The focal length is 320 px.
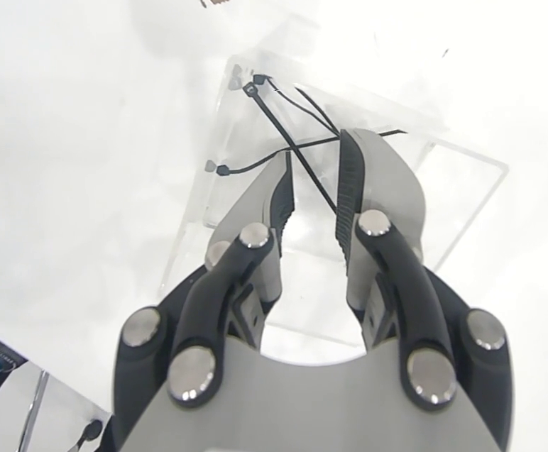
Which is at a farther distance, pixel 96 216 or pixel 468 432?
pixel 96 216

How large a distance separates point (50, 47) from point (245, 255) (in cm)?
11.7

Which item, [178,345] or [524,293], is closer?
[178,345]

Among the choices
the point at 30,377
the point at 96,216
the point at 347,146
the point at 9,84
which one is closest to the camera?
the point at 347,146

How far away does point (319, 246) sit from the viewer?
17.1 cm

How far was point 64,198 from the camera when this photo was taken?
0.164 meters

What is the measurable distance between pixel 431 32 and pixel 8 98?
17.5 cm

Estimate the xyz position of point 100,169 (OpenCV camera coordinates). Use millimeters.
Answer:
(-78, -28, 154)

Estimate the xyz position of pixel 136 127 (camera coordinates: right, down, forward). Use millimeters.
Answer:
(-59, -44, 140)

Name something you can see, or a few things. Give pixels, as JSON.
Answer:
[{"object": "clear tray", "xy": [459, 198]}]

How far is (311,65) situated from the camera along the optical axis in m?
0.117

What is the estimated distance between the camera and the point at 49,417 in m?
1.523

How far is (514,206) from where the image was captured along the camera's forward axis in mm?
148

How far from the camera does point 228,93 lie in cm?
12.7

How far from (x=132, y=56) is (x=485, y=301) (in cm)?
22.3

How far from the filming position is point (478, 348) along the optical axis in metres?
0.067

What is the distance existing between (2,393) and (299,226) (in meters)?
1.777

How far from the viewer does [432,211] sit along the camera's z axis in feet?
0.503
